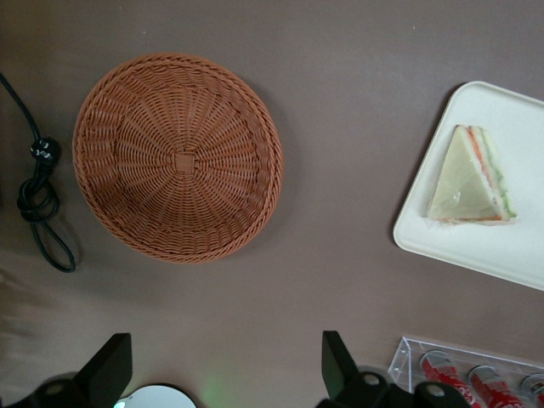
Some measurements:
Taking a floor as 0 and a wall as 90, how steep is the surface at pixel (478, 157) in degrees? 61
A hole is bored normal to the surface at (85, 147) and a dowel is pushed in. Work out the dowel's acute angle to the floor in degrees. 33
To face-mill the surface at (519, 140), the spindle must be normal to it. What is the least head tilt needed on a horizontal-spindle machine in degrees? 90
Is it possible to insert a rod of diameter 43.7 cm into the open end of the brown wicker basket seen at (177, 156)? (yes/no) no
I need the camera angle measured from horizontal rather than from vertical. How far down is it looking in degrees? 73
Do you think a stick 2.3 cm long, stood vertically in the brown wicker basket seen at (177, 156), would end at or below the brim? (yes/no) yes
